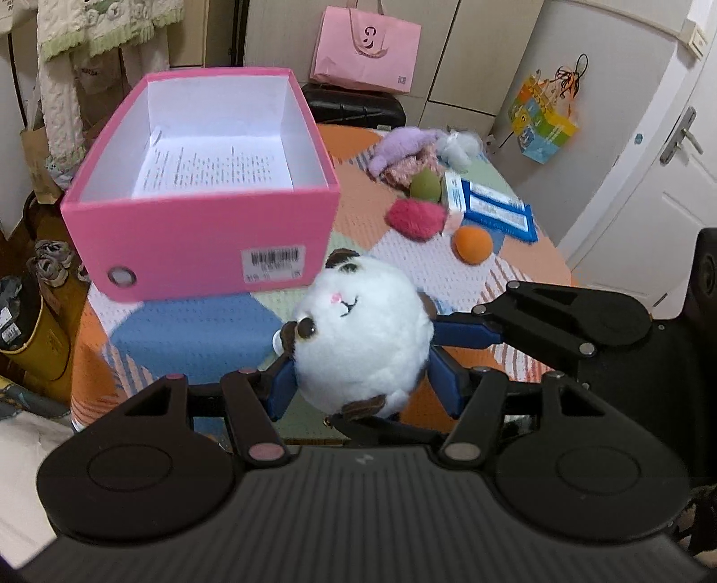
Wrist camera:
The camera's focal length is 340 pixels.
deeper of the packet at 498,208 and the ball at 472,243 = The packet
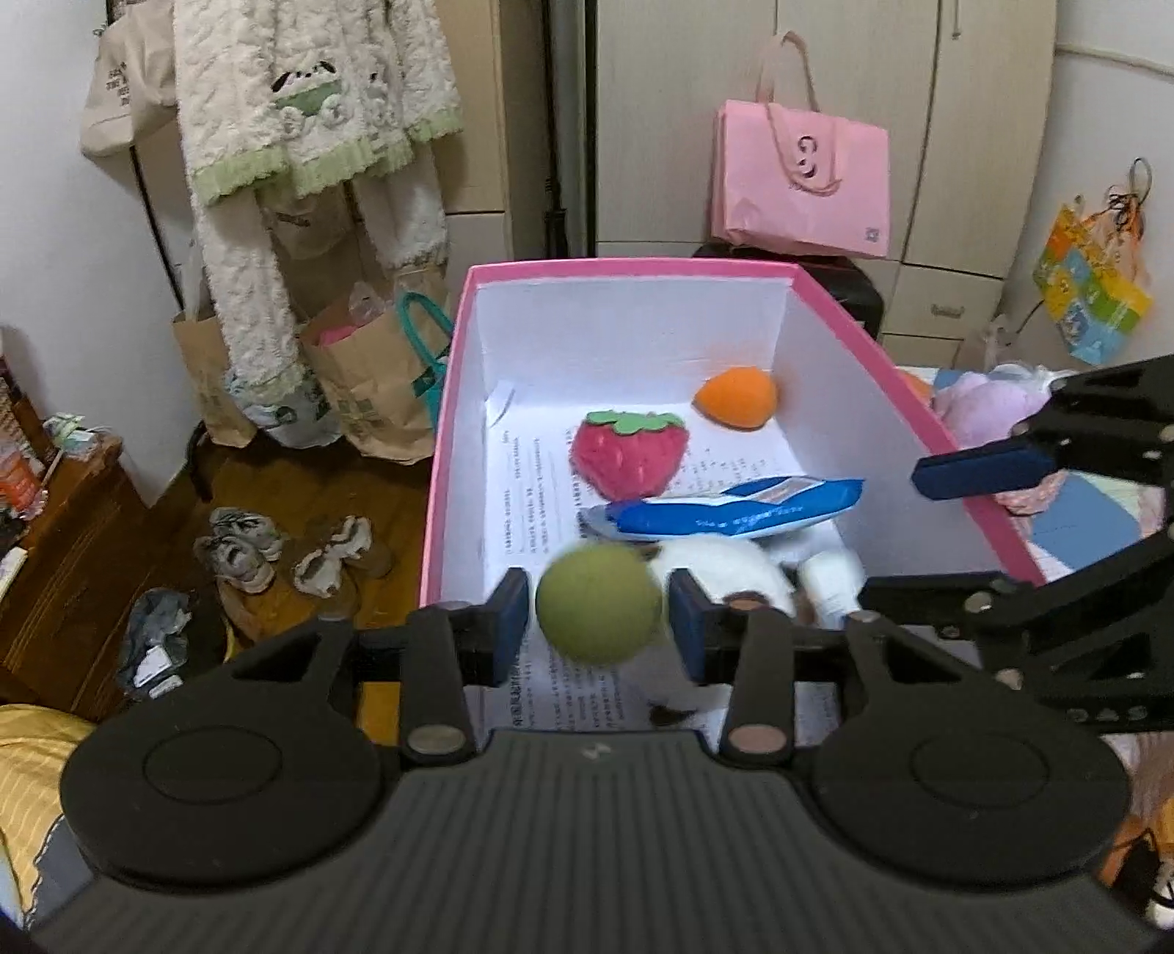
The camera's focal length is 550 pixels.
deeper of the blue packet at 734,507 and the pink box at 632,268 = The pink box
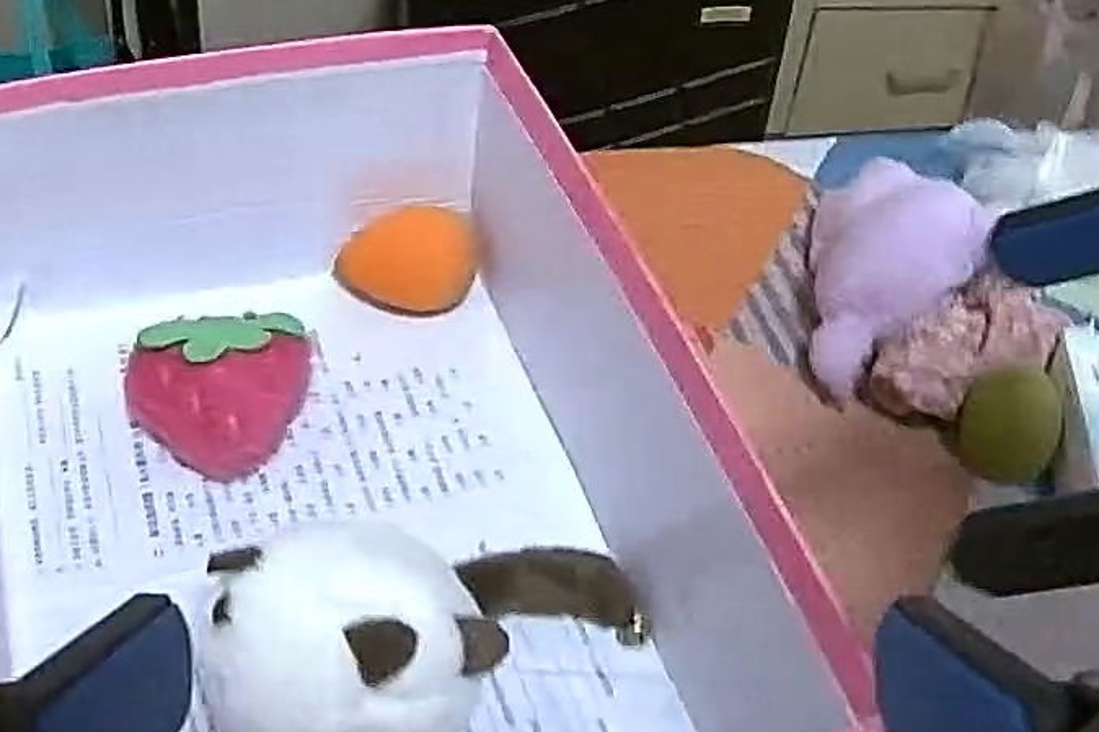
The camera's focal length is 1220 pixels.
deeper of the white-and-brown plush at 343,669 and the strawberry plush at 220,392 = The strawberry plush
